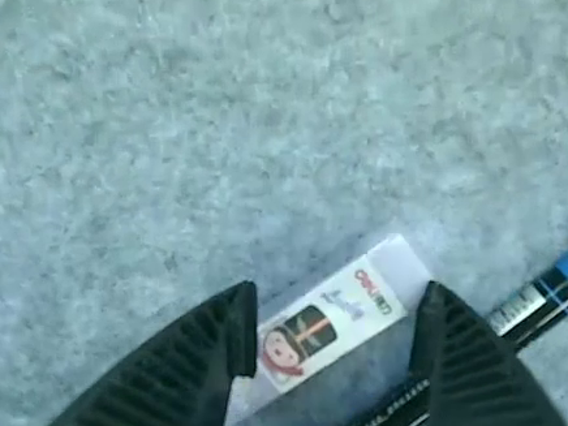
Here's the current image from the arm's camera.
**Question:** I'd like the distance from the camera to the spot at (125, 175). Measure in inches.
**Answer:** 5.5 inches.

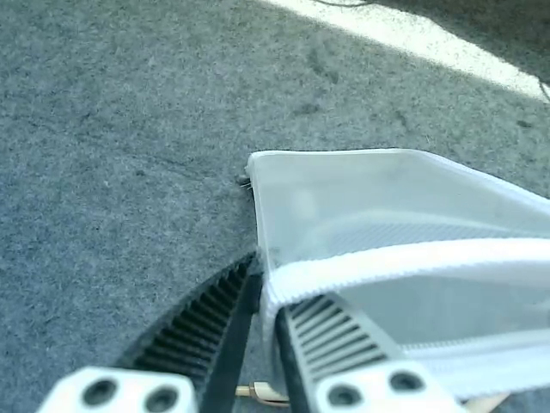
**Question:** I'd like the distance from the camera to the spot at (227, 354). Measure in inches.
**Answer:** 3.5 inches.

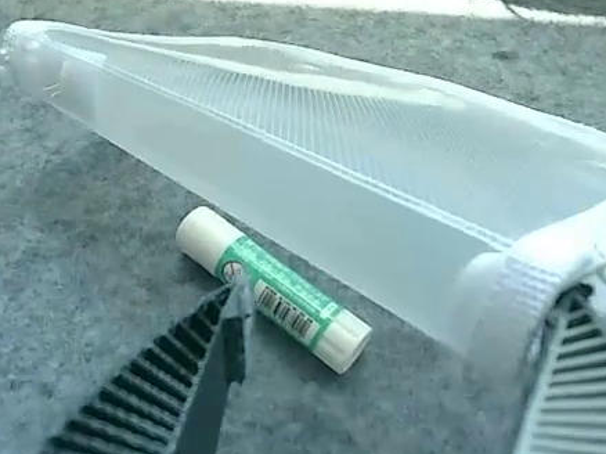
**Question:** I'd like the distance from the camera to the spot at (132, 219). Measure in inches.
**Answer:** 10.0 inches.

